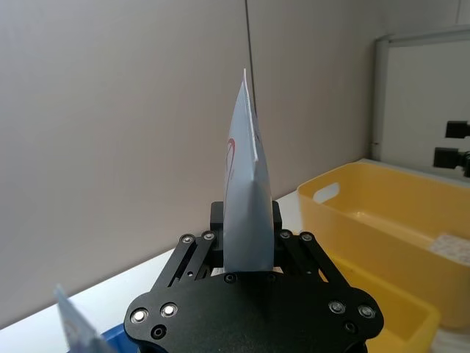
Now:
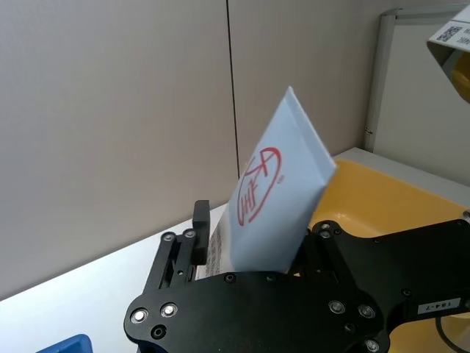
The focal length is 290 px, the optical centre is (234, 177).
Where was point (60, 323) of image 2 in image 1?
[117, 316]
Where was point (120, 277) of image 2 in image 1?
hidden
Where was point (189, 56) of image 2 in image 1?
[220, 79]
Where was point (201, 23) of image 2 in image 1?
[229, 52]
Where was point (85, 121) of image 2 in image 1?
[138, 135]
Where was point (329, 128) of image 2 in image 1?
[338, 141]
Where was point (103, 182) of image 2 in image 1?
[149, 189]
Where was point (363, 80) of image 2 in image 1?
[365, 97]
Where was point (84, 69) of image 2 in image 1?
[138, 91]
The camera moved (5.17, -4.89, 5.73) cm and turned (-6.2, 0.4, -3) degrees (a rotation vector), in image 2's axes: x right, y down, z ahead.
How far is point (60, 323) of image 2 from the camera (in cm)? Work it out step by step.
Match in image 1: (117, 316)
Lens distortion: small
Without the rotation = (117, 316) rotated by (6.2, -0.4, 3) degrees = (114, 274)
Parallax in x = 114 - 60 = 54 px
Pixels from centre = 114 - 234 = -120 px
Depth = (focal length * move right - pixels from centre * move ahead) / parallax = (290 * 5.17 - (-120) * 5.73) / 54 = (1499.3 - (-687.6)) / 54 = 2186.9 / 54 = 40.5 cm
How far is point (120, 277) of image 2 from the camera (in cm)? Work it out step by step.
Match in image 1: hidden, so can't triangulate
Depth by eye ≈ 47.4 cm
